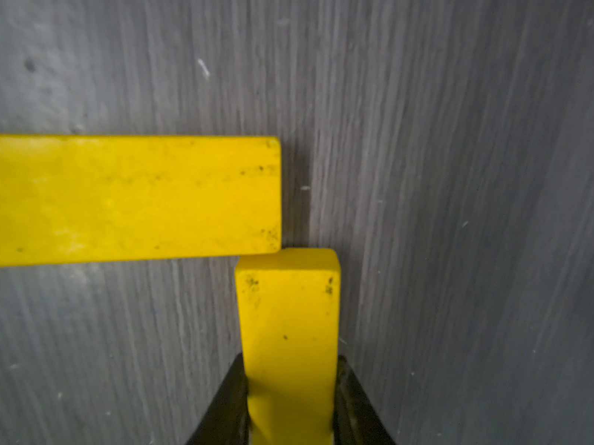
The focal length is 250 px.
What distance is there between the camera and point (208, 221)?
2.51 inches

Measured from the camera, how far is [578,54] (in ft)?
0.258

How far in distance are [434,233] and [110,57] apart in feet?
0.360

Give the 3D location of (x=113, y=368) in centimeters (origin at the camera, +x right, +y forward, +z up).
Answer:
(-6.4, 8.9, -4.7)

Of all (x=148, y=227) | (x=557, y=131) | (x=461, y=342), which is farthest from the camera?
(x=461, y=342)

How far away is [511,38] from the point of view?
0.247 feet

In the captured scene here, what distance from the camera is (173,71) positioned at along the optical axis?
68 millimetres

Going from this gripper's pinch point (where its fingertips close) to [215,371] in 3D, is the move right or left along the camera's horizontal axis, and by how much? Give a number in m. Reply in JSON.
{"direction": "left", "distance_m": 0.034}

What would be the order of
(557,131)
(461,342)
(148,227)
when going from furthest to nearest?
1. (461,342)
2. (557,131)
3. (148,227)

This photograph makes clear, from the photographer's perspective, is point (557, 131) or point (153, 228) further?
point (557, 131)

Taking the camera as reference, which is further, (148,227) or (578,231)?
(578,231)

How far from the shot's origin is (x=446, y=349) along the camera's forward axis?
105 mm

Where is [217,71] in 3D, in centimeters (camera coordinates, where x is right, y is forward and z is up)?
(-2.2, 6.9, 3.8)

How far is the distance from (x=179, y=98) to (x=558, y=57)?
0.119 m

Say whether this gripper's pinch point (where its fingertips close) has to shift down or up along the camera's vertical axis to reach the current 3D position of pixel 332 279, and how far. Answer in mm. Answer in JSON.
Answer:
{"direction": "up", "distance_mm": 37}

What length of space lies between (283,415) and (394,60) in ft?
0.358

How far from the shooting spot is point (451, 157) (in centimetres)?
8.3

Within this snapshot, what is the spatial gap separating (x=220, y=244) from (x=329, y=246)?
3.7 centimetres

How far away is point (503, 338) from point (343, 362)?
3.02 inches

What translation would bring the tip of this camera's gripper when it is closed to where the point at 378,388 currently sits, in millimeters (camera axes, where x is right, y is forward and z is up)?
(32, 11, -15)

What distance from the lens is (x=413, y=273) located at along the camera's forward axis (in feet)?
0.305

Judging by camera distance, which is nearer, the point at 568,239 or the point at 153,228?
the point at 153,228

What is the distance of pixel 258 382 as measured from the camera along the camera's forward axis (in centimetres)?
7.8

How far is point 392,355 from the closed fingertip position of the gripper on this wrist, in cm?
3.7

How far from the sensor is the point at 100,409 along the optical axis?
0.092 metres

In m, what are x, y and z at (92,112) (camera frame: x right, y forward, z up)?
(-0.055, 0.068, 0.028)
